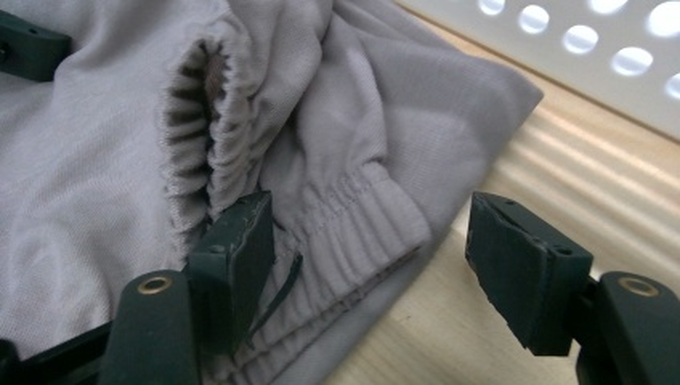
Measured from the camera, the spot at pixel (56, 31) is 15 cm away.
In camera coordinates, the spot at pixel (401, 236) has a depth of 9 cm.
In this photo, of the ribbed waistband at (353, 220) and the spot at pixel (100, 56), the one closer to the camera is the ribbed waistband at (353, 220).
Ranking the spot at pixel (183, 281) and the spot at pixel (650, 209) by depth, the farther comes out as the spot at pixel (650, 209).
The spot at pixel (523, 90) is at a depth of 11 cm.
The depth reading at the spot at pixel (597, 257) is 10 cm.
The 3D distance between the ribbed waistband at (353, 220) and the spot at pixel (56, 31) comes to 15 cm.
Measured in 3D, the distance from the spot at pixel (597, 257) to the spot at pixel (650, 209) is 2 cm.
